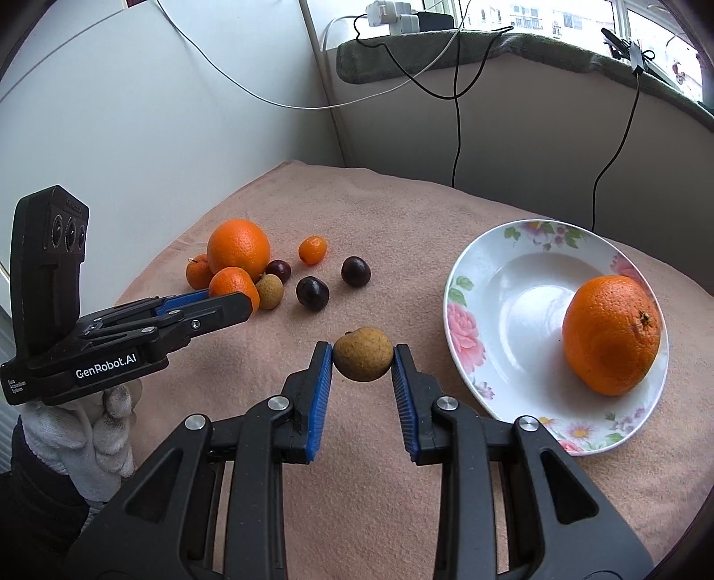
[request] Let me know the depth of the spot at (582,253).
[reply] 16.8 cm
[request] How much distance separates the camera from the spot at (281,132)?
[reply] 42.2 cm
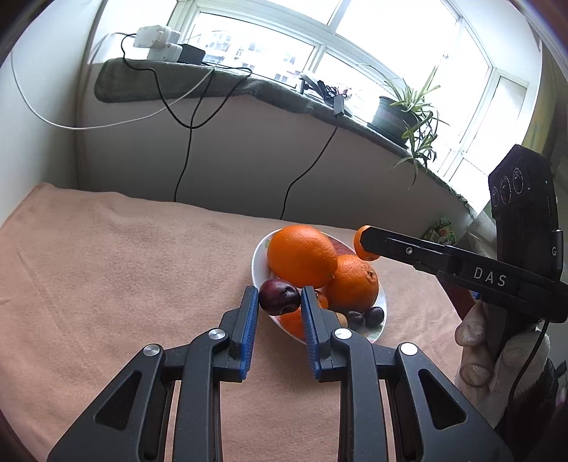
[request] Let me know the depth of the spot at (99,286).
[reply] 15.8 cm
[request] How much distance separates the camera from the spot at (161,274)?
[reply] 20.2 cm
